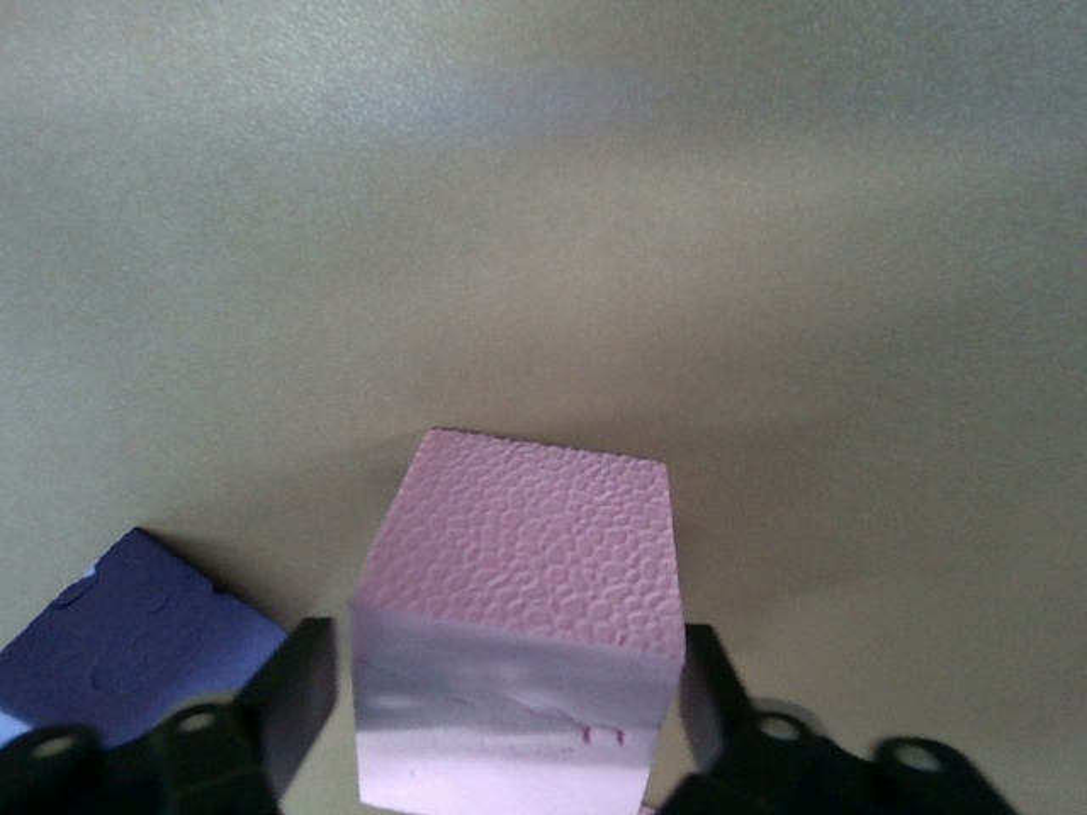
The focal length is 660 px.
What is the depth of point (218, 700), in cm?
11.7
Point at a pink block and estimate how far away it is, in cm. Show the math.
Position in the image: (518, 644)
Edges: (354, 622), (681, 622)
Size in pixels = 681 - 354 = 327 px
Real size ≈ 5.9 cm
Distance from the camera = focal length × real size / size in pixels = 660 × 5.9 / 327 = 11.9 cm
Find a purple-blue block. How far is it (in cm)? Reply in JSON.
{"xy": [138, 637], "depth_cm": 17.8}
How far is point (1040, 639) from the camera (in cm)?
17.8
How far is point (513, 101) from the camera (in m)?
0.13
